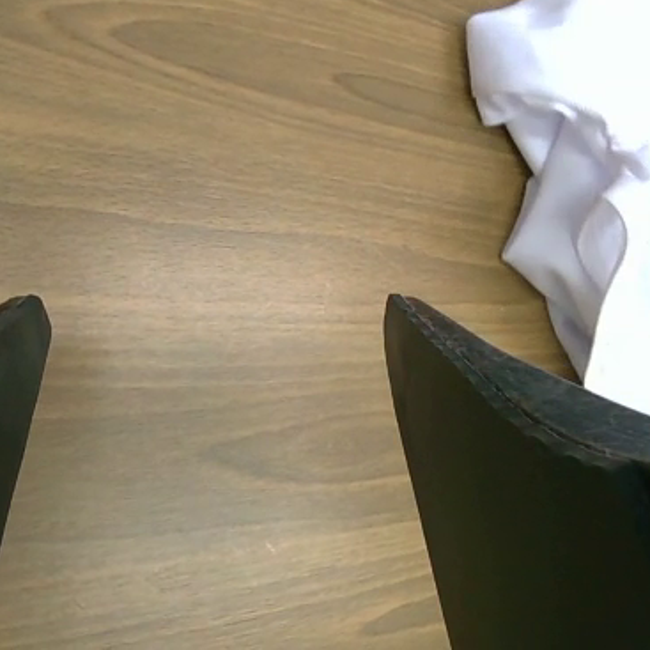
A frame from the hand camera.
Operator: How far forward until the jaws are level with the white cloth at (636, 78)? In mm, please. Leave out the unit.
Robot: 182
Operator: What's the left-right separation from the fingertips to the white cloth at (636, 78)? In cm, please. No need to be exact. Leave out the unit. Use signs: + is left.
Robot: -19
